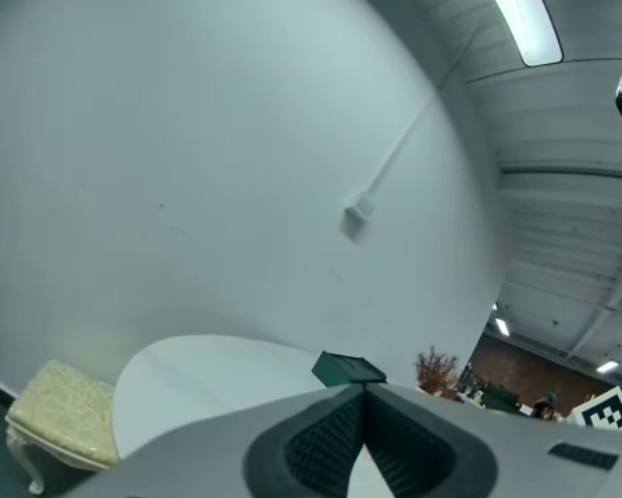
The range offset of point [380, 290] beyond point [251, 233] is 24 centimetres.
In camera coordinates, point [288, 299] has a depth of 72 centimetres.
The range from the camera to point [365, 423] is 8 centimetres.
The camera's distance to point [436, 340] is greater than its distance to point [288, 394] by 74 centimetres.
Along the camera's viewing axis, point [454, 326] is 126 centimetres out.
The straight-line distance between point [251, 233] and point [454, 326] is 151 centimetres.
